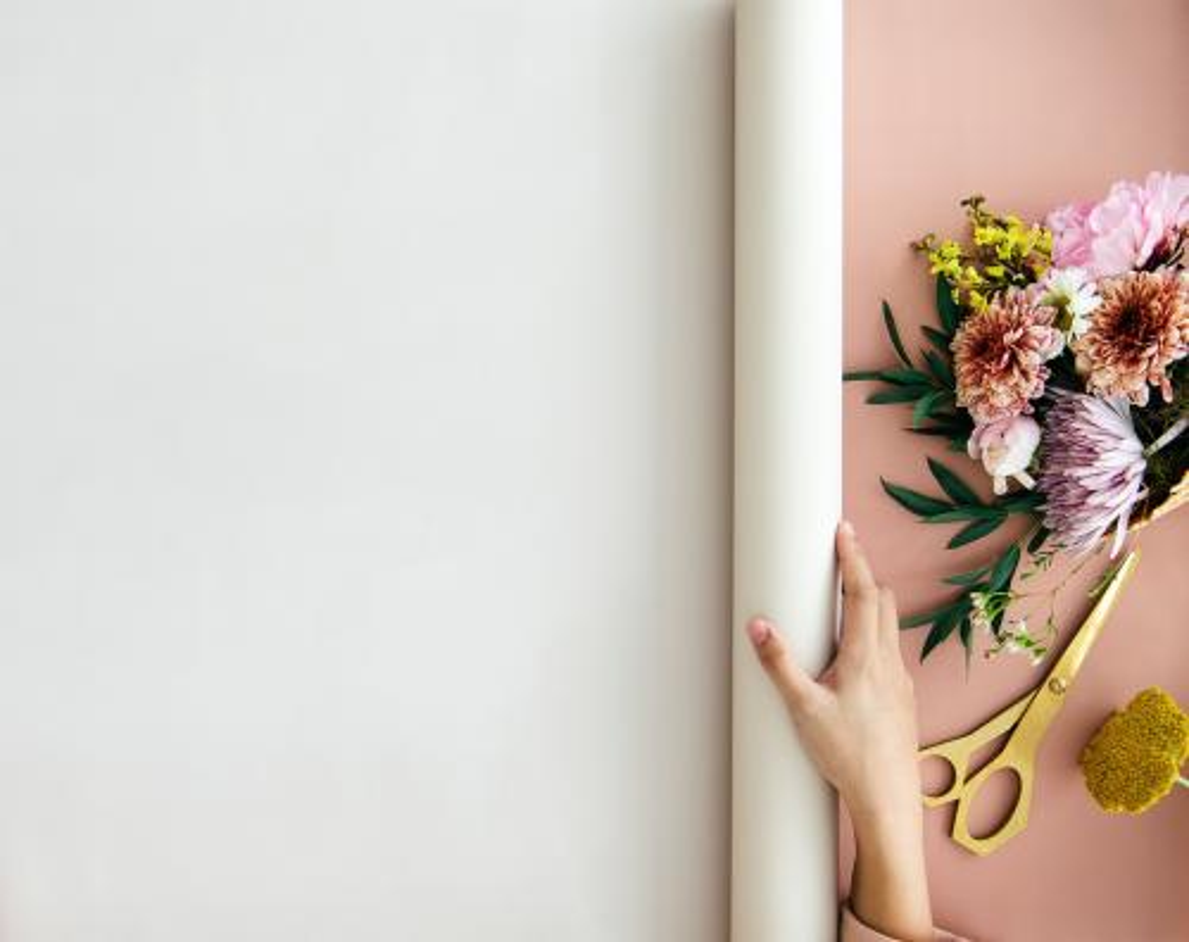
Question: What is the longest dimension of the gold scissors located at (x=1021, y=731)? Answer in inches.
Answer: 7.0 in

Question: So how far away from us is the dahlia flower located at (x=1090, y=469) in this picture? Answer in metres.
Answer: 0.795 m

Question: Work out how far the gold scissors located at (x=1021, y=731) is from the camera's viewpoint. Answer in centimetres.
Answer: 84.7 cm

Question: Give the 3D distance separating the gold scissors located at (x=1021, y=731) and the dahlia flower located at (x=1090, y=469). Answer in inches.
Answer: 5.8 in

